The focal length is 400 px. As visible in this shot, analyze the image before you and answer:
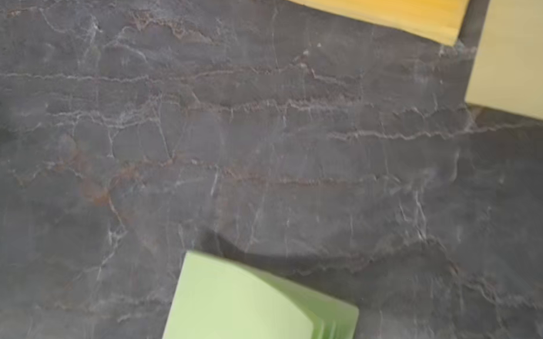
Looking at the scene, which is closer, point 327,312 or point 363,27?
point 327,312

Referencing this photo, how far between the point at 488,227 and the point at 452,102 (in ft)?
0.159

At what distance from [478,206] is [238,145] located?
0.107m

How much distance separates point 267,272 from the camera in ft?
0.562

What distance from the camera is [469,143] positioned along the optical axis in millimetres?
148

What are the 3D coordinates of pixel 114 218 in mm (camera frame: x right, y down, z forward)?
(-74, 23, 210)

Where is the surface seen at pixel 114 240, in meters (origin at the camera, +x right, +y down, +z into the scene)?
(-0.074, 0.033, 0.208)

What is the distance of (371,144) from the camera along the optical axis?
16.4cm

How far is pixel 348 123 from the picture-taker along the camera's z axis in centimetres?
16.9

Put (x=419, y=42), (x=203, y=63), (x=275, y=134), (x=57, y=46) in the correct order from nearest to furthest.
(x=419, y=42)
(x=275, y=134)
(x=203, y=63)
(x=57, y=46)

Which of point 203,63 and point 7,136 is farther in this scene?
point 7,136

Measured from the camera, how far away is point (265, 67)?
189mm

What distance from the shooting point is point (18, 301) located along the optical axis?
8.89 inches

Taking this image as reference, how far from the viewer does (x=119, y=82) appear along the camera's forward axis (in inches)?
8.72

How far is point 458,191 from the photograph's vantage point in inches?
5.80

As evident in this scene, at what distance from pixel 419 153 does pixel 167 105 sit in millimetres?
124

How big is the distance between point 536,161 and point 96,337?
209 millimetres

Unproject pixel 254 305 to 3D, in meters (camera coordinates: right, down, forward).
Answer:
(-0.005, 0.049, 0.154)

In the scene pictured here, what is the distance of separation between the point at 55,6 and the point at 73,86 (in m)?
0.048

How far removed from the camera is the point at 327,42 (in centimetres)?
17.9

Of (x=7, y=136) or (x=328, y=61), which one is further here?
(x=7, y=136)

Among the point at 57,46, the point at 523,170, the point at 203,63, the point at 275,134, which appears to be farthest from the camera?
the point at 57,46

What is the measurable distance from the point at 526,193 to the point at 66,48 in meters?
0.240
